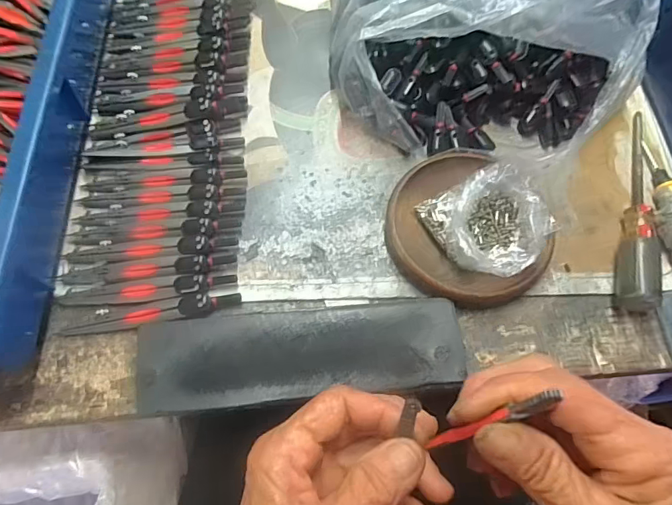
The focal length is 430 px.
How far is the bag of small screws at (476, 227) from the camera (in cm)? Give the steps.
Edge pixels: (443, 253), (542, 197)
Physical size parallel to the image plane ≈ 7.9 cm
Size in the image = √((542 − 443)² + (253 − 197)²) = 114 px
Depth = focal length × physical size ÷ size in the image = 430 × 7.9 ÷ 114 = 29.8 cm
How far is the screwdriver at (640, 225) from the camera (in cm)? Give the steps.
Edge pixels: (637, 112), (636, 313)
Physical size parallel to the image plane ≈ 14.7 cm
Size in the image = √((637 − 636)² + (313 − 112)²) = 201 px
Depth = focal length × physical size ÷ size in the image = 430 × 14.7 ÷ 201 = 31.4 cm
